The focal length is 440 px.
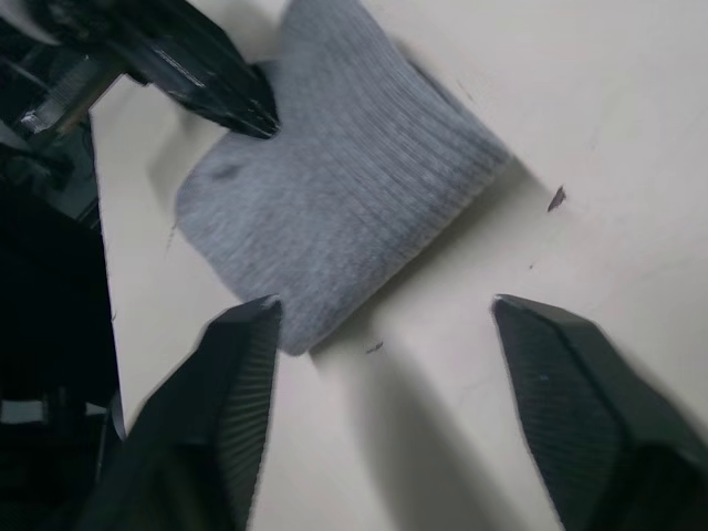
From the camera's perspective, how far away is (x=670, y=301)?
0.320 feet

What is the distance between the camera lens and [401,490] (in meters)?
0.112

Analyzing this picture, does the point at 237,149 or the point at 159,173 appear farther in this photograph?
the point at 159,173

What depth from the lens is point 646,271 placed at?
0.102 m

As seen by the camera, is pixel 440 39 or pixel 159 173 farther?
pixel 159 173

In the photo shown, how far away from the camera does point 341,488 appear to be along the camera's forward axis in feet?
0.397

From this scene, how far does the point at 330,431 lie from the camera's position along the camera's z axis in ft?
0.422

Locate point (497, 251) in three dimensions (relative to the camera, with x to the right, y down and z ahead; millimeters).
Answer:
(40, -4, 120)

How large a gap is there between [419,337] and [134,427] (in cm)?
8.0

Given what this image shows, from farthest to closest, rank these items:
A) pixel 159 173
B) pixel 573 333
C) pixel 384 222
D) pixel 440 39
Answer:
pixel 159 173, pixel 440 39, pixel 384 222, pixel 573 333

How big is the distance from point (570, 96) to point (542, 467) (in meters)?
0.102

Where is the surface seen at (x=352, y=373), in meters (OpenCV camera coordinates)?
(0.000, 0.032, 0.131)

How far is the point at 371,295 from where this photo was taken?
122 mm

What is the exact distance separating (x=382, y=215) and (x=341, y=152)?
27mm

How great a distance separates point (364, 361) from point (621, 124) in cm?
9.8

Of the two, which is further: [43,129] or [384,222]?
[43,129]

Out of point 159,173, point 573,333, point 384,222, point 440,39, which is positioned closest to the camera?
point 573,333

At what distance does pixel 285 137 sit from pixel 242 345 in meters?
0.097

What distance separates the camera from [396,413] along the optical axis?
0.394ft

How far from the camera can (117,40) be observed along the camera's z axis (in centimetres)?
16.1

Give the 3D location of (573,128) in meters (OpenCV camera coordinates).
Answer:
(0.063, -0.039, 0.122)

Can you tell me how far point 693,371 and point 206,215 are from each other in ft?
0.484

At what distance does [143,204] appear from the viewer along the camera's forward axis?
22.7cm
